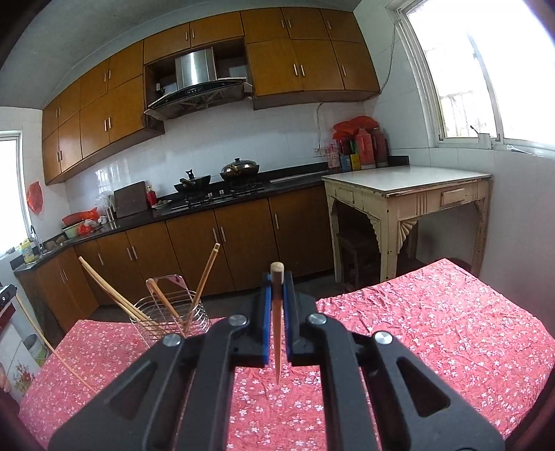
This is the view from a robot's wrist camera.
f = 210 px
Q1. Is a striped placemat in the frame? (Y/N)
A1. N

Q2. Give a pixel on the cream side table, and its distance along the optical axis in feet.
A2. [409, 198], 2.1 feet

